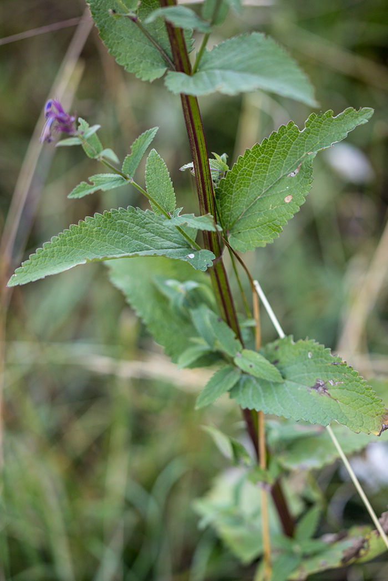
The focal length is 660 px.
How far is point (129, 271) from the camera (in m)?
0.33
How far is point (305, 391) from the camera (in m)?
0.26
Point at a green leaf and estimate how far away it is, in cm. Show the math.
Location: (109, 244)
Edge pixels: (15, 271), (209, 251)
Apparent span = sqrt((209 - 15)^2 + (271 - 251)^2) = 195 px
True span ≈ 7.2 cm
Depth = focal length * true span / apparent span = 660 * 7.2 / 195 = 24.4 cm
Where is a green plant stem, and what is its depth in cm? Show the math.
Location: (153, 201)
Edge pixels: (101, 157), (200, 249)
Apparent span = sqrt((200 - 101)^2 + (249 - 157)^2) = 135 px
True span ≈ 5.1 cm
Depth = focal length * true span / apparent span = 660 * 5.1 / 135 = 24.9 cm
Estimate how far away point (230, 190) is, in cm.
25.3
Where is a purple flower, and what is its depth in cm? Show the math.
Location: (56, 120)
Edge pixels: (51, 140), (58, 100)
Apparent span = sqrt((58 - 51)^2 + (140 - 100)^2) = 41 px
True span ≈ 1.5 cm
Depth = focal length * true span / apparent span = 660 * 1.5 / 41 = 24.1 cm
